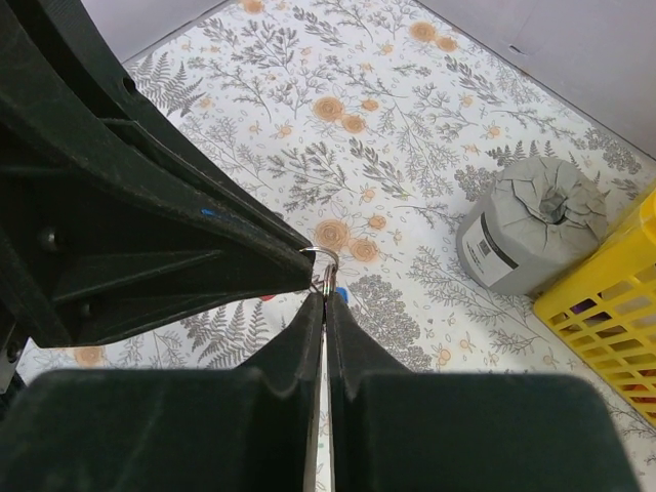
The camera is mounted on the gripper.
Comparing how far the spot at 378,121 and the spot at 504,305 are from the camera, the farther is the spot at 378,121.
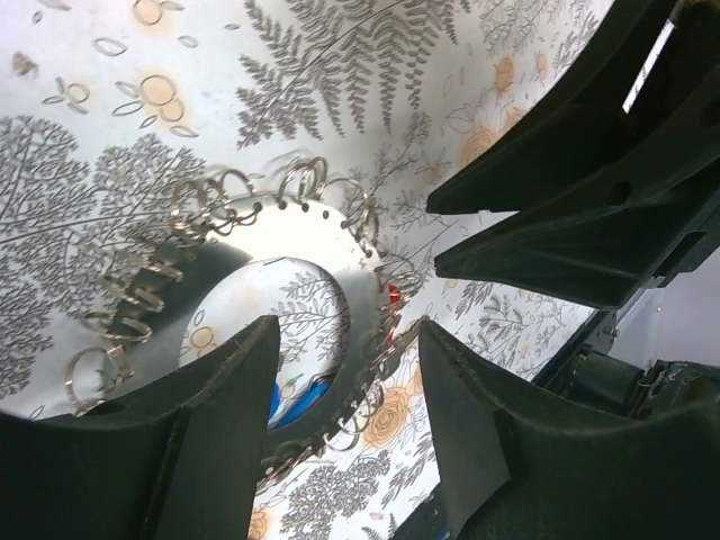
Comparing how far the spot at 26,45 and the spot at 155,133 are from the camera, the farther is the spot at 155,133.
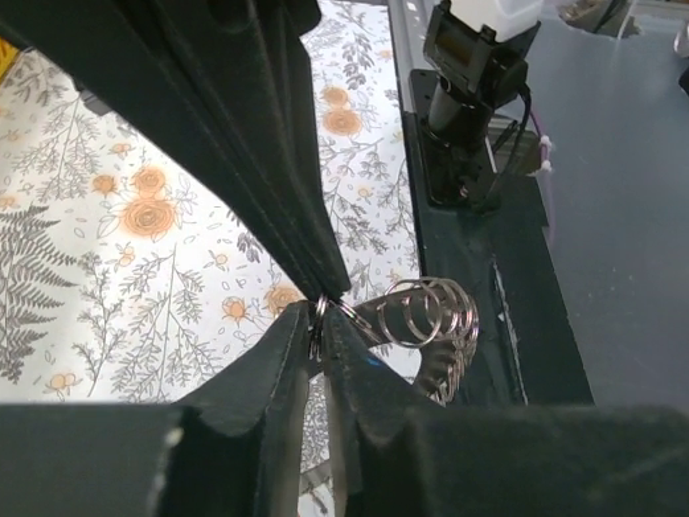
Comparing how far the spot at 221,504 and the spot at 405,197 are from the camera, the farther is the spot at 405,197.
